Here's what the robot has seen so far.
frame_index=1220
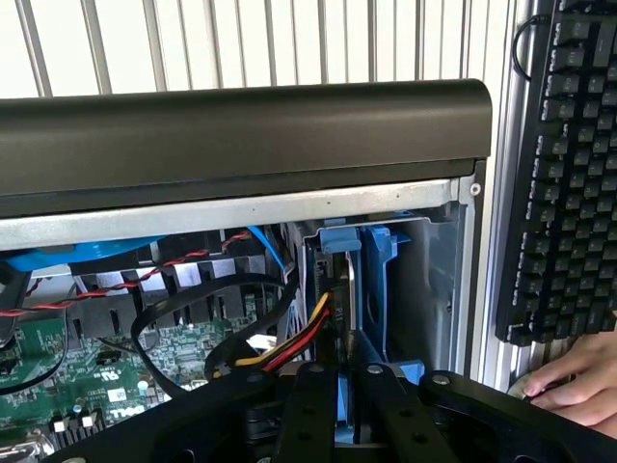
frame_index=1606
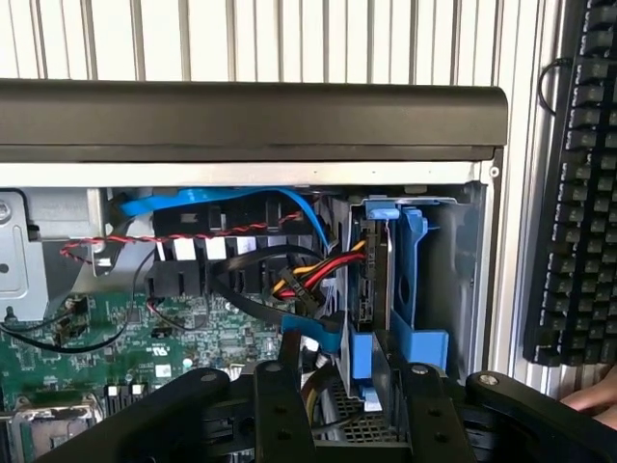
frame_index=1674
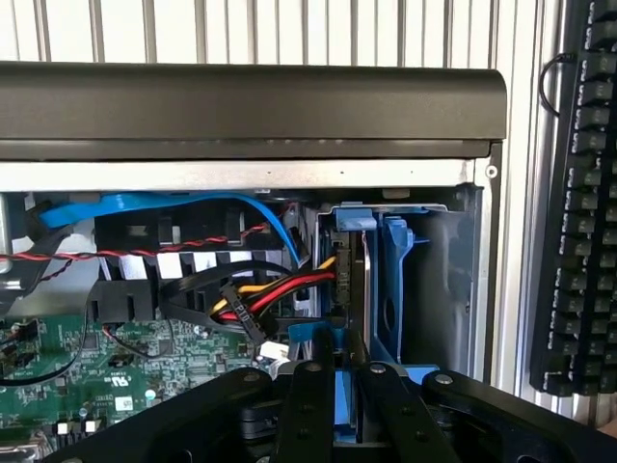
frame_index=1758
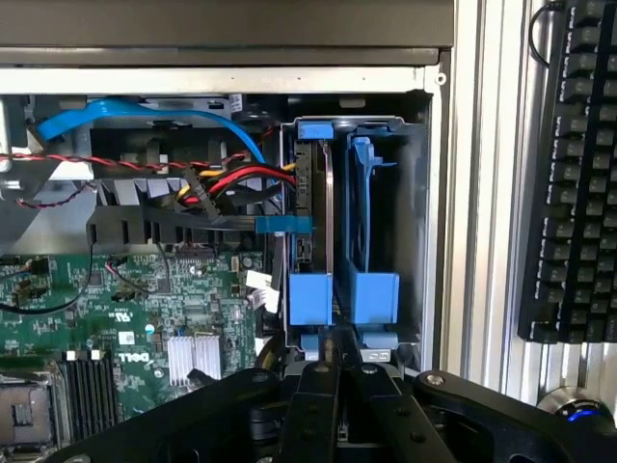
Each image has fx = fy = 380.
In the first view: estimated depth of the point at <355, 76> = 30.5 centimetres
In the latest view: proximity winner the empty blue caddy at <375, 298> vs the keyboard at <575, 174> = The empty blue caddy
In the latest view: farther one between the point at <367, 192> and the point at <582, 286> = The point at <582, 286>
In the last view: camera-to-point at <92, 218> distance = 24.4 centimetres
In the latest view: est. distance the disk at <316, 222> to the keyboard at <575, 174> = 25.0 centimetres
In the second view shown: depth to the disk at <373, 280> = 21.1 centimetres
